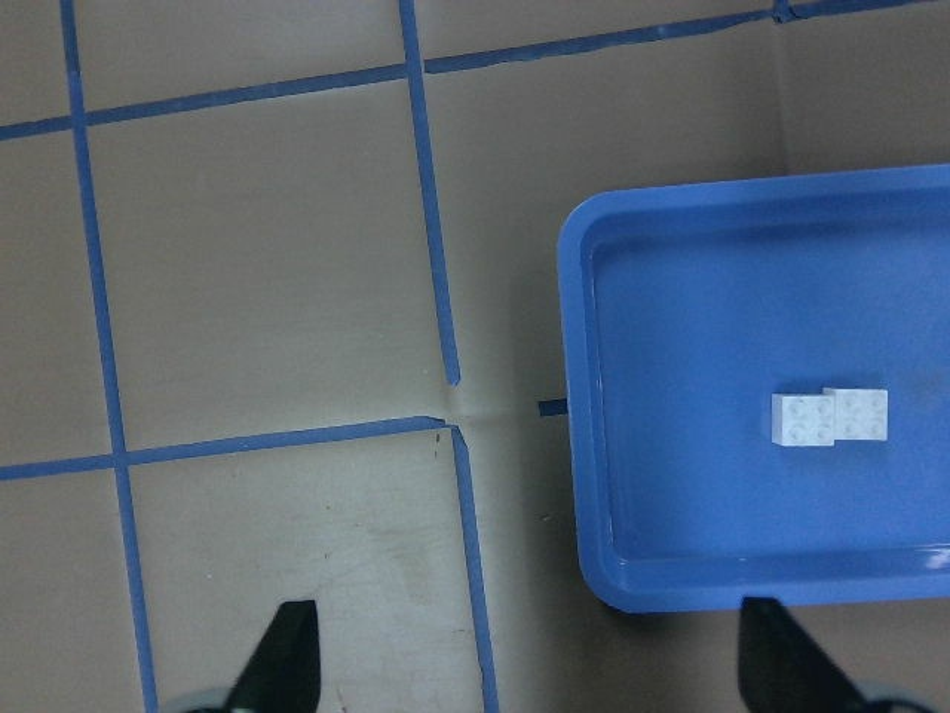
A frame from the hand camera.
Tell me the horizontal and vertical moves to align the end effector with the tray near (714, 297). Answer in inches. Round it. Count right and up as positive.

[+6, +3]

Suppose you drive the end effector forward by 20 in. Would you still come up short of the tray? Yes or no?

no

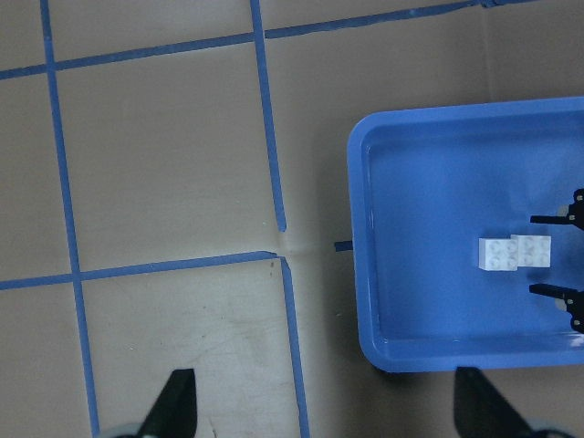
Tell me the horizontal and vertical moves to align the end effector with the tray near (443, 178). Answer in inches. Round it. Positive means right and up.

[+6, +3]

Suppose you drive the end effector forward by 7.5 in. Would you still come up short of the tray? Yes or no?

yes

